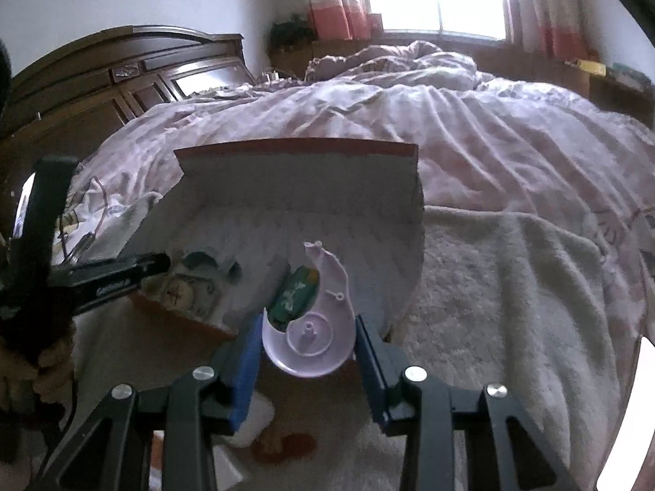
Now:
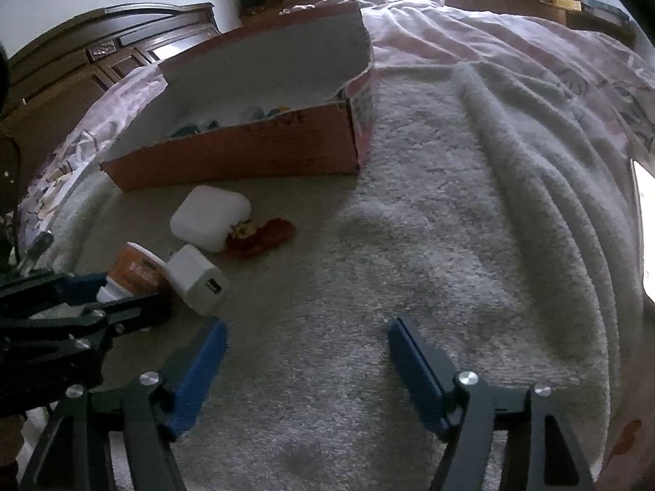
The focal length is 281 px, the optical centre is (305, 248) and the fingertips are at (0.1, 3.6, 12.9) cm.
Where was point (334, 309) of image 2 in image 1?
out of view
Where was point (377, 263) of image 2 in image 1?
[381, 486]
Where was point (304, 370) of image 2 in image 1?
out of view
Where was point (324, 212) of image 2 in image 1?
[346, 433]
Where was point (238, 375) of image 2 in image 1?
out of view
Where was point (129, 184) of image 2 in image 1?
[143, 305]
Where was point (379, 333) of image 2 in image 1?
out of view
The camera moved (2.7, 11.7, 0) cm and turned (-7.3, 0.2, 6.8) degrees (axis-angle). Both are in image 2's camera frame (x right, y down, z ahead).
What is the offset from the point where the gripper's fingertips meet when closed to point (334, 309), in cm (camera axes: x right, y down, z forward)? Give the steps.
Match in image 1: out of view, so can't triangulate
Depth ≈ 13.3 cm
Right of the camera = (x - centre x) · depth / focal length = (334 - 305) · 13.3 / 281 = 1.4 cm
Down from the camera = (y - centre y) · depth / focal length = (309 - 248) · 13.3 / 281 = 2.9 cm
Offset = (right, down, depth) - fingertips = (1.4, 2.9, 13.3) - (0.1, 3.6, 12.9) = (1.3, -0.7, 0.4) cm
Between the fingers? maybe
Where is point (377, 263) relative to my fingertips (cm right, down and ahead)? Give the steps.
Match in image 1: (381, 486)
Lens distortion: too large to triangulate
Depth ≈ 13.9 cm
Right of the camera = (x - centre x) · depth / focal length = (377 - 305) · 13.9 / 281 = 3.6 cm
Down from the camera = (y - centre y) · depth / focal length = (263 - 248) · 13.9 / 281 = 0.7 cm
Offset = (right, down, depth) - fingertips = (3.6, 0.7, 13.9) - (0.1, 3.6, 12.9) = (3.5, -2.9, 1.0) cm
Between the fingers? no
